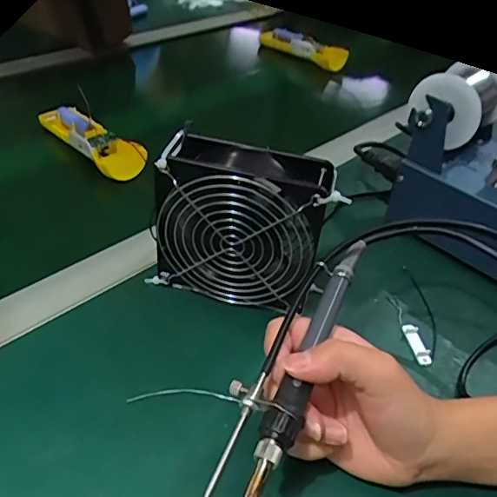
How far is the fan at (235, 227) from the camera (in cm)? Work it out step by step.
Edge pixels: (161, 153), (351, 202)
Physical size ≈ 14.8 cm
Size in pixels = √((351 - 161)² + (202 - 153)²) = 196 px
Focal length ≈ 520 px
Distance from the camera = focal length · physical size / size in pixels = 520 · 14.8 / 196 = 39.3 cm
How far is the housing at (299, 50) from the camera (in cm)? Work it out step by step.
Edge pixels: (260, 34), (345, 63)
Physical size ≈ 14.8 cm
Size in pixels = √((345 - 260)² + (63 - 34)²) = 90 px
Distance from the camera = focal length · physical size / size in pixels = 520 · 14.8 / 90 = 85.5 cm
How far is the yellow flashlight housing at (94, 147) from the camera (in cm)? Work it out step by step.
Edge pixels: (40, 114), (142, 171)
Physical size ≈ 12.8 cm
Size in pixels = √((142 - 40)² + (171 - 114)²) = 117 px
Distance from the camera = focal length · physical size / size in pixels = 520 · 12.8 / 117 = 56.9 cm
